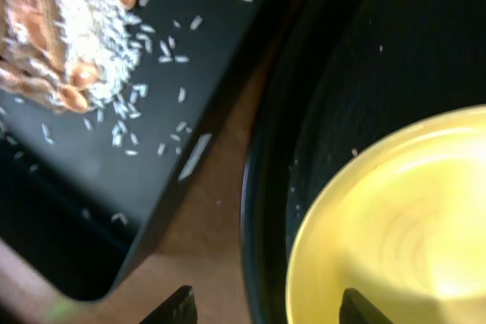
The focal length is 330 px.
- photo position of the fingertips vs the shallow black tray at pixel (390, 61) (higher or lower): Lower
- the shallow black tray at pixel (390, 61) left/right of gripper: Right
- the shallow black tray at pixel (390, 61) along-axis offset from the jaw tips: 0.071 m
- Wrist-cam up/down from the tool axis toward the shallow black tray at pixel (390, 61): Up
